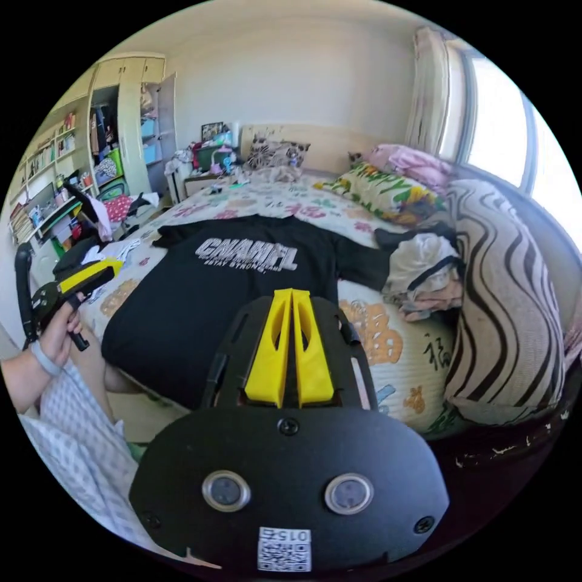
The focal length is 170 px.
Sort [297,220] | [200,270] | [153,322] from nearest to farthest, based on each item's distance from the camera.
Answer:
[153,322]
[200,270]
[297,220]

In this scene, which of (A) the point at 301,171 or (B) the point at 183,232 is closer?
(B) the point at 183,232

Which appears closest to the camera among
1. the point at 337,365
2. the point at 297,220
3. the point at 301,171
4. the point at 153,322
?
the point at 337,365

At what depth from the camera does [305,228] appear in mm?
639

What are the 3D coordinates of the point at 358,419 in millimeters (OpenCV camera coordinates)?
(22, 41, 45)

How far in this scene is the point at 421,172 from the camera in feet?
2.269

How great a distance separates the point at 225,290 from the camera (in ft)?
1.341

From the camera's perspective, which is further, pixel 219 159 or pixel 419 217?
pixel 219 159

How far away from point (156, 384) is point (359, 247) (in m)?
0.703

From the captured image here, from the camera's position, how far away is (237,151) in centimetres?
158.3

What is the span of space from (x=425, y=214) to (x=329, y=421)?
118.1 cm

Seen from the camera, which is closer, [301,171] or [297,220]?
[297,220]

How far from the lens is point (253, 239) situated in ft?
1.872

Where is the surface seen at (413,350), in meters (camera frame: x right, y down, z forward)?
(0.276, 0.127, 0.321)

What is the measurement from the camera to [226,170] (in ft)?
5.072

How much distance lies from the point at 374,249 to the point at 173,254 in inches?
28.24

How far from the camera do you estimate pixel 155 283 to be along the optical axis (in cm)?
40.5

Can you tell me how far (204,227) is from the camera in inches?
24.87

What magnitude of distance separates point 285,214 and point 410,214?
0.728 metres

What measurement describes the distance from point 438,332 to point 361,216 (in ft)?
2.376

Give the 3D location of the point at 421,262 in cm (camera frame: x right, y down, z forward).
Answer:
(34.1, -8.5, 36.9)

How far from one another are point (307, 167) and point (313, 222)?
5.188 ft

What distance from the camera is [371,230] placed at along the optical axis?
0.729 metres
